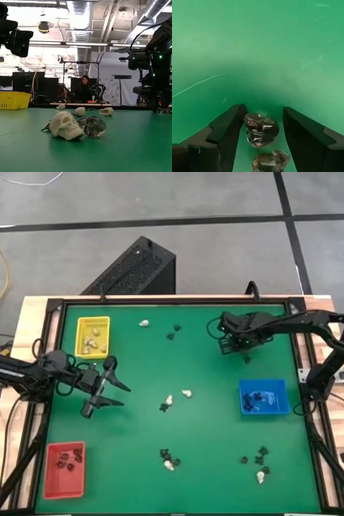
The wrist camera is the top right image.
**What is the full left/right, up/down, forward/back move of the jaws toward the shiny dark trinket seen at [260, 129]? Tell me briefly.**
It's 0.3 cm left, 0.1 cm down and 1.7 cm back.

